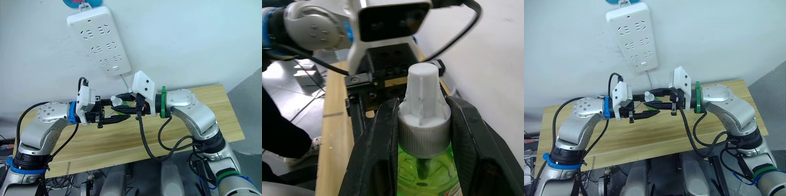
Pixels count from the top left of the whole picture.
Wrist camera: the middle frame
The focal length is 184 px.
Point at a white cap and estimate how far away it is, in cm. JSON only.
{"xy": [422, 89], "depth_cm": 7.9}
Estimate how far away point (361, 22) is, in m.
0.101
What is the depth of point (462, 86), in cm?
42.5
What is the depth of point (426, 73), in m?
0.078
